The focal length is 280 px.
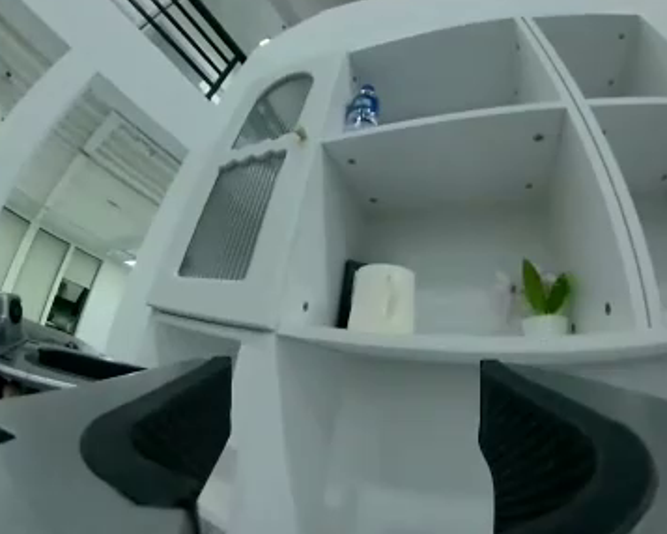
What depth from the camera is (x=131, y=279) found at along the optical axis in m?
1.348

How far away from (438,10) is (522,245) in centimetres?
119.1

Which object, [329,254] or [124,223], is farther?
[124,223]

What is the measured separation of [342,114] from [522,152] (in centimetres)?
34.9

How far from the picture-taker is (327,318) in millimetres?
470

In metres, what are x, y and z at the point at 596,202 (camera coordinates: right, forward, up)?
(0.309, 0.249, 0.065)

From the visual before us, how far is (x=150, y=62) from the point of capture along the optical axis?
134.4 centimetres

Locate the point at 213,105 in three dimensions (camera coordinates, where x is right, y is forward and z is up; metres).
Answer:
(-0.901, 1.788, 1.164)

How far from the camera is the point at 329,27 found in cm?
141.4

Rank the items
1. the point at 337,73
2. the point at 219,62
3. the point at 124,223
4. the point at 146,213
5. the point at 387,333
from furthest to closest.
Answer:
the point at 124,223
the point at 146,213
the point at 219,62
the point at 337,73
the point at 387,333

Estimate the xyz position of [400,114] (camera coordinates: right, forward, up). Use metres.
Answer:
(0.180, 0.674, 0.406)

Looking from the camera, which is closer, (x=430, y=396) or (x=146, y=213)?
(x=430, y=396)

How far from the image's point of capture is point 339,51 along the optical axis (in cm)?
55.0

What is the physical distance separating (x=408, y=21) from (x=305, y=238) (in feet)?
4.102

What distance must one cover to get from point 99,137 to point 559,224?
2.804m

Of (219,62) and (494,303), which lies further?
(219,62)

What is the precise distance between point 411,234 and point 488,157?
0.224m

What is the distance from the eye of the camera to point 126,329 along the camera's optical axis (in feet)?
3.852

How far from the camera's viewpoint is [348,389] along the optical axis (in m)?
0.543

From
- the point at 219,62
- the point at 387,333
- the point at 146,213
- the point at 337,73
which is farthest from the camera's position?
the point at 146,213

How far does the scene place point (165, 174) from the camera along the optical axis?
2360mm

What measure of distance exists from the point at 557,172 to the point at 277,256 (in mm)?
458

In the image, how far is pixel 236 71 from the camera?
208.0 centimetres
